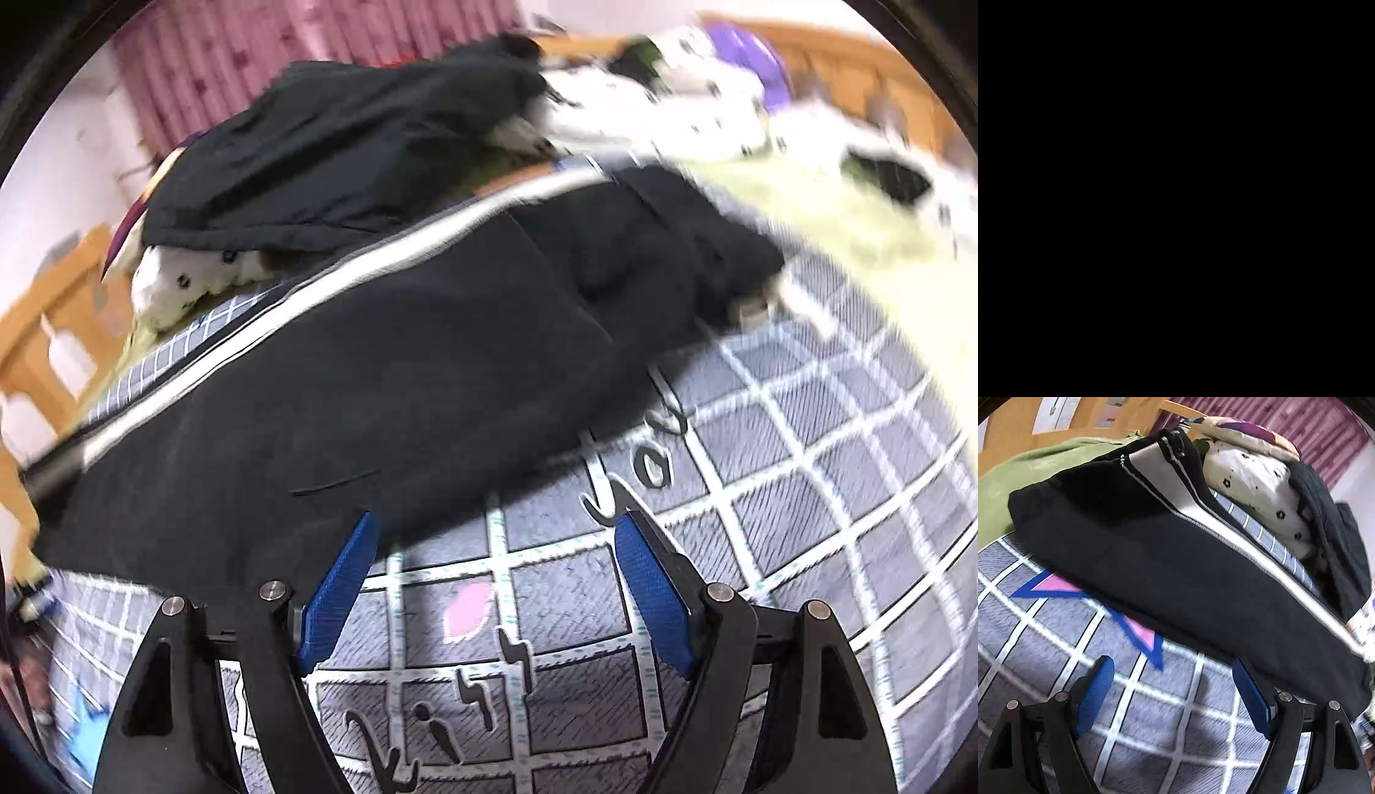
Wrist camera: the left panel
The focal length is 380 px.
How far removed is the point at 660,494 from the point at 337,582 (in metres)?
0.113

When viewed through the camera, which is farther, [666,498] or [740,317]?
[740,317]

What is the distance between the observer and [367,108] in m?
0.273

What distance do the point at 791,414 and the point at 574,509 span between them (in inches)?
4.26

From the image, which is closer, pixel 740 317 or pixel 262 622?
pixel 262 622

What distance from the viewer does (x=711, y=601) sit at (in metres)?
0.067

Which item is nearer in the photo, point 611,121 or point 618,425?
point 618,425

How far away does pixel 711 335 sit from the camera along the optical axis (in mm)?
174

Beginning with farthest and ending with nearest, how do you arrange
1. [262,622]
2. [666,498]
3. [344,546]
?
1. [666,498]
2. [344,546]
3. [262,622]

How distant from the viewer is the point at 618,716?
84mm

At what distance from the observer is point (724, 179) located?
334 millimetres

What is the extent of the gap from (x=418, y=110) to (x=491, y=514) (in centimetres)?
37.5

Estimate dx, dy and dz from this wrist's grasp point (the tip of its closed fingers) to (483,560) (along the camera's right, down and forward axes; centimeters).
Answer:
(-0.6, 1.7, 0.4)

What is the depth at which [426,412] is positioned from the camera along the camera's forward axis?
0.472 feet

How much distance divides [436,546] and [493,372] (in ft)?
0.237

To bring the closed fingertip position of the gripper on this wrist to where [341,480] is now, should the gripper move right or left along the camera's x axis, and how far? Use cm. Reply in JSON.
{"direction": "left", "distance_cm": 6.2}

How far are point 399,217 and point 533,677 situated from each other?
0.360 meters

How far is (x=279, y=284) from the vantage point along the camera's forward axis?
379 mm

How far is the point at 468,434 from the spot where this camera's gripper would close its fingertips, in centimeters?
3.3

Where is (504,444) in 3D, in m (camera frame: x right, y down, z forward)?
(0.003, 0.010, 0.135)

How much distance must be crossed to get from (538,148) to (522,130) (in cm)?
3.6

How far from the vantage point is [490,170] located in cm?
45.2

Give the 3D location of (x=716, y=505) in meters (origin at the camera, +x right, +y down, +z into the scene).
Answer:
(0.082, 0.033, 0.120)

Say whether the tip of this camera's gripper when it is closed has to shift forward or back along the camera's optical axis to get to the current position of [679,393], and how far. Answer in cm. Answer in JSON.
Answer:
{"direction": "forward", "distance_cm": 2.8}

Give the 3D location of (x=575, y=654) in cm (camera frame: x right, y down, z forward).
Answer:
(2.6, 7.7, 10.3)

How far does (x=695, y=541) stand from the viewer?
11.4cm

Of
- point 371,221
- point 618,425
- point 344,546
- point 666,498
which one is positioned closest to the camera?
point 344,546
